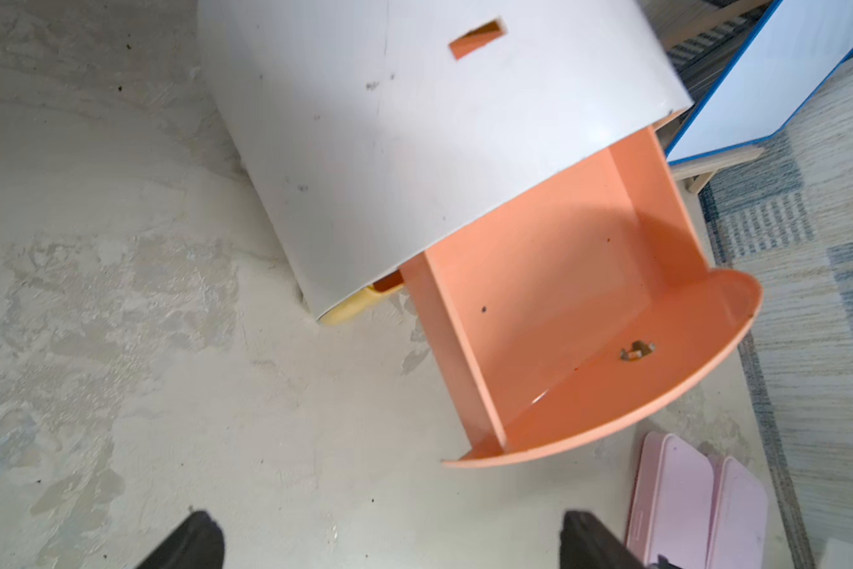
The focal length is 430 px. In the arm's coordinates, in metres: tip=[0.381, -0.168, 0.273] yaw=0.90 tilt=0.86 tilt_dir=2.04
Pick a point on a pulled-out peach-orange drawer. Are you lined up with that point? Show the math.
Pulled-out peach-orange drawer: at (576, 277)
Going straight down, the gripper lands at: (242, 459)
Offset right in the image ~ 0.150 m
Offset up in the image ~ 0.097 m
Image right, in the arm's axes = (cos(yaw), sin(yaw)) = (cos(0.90), sin(0.90)) = (0.622, 0.783)
Image up, in the arm's axes = (-sin(yaw), cos(yaw)) = (-0.783, 0.622)
Move = offset right * image right + offset up * image up = 0.150 * (0.622, 0.783) + 0.097 * (-0.783, 0.622) = (0.017, 0.178) m
Target = tip + move = (0.381, -0.168) + (0.017, 0.178) = (0.398, 0.010) m
Length of the move = sqrt(0.017**2 + 0.178**2) = 0.179 m
Lined up (within 0.02 m)? 0.179 >= 0.02, so no
